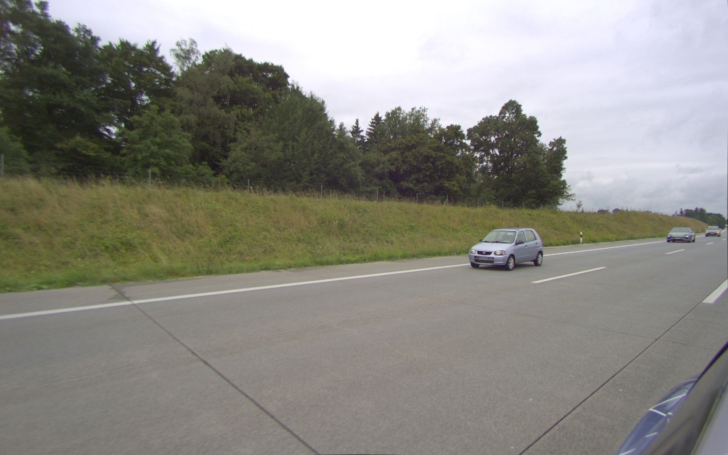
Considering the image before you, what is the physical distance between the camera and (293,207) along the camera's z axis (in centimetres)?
2175

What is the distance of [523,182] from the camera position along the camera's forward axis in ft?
191

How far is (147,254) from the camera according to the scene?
14.0 metres

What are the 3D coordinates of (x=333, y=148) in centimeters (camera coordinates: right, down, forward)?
(-222, -628, 3265)

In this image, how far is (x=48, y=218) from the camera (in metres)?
13.7

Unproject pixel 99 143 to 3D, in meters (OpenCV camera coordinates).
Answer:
(-22.64, -6.66, 32.77)

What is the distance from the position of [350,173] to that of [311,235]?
16.9 m

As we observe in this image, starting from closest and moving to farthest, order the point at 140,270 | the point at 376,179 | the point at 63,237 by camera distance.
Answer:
the point at 140,270 < the point at 63,237 < the point at 376,179

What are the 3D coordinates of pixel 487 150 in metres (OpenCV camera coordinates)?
(22.09, -12.03, 65.01)

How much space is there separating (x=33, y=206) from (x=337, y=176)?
22.4 m

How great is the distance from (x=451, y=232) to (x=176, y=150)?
805 inches

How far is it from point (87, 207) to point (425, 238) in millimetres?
18209

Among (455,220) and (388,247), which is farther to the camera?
(455,220)

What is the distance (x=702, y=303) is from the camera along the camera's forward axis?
23.6 ft

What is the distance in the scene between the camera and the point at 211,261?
42.7 feet

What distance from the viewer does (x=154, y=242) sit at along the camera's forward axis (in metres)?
14.7

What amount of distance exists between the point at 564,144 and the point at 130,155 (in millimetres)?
60747

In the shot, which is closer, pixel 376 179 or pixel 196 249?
pixel 196 249

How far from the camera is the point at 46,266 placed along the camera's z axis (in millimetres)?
11943

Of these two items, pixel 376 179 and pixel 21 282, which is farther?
pixel 376 179

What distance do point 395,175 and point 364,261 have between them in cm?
2812

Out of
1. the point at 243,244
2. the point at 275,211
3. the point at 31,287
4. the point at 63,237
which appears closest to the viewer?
the point at 31,287

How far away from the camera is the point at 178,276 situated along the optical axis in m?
11.3
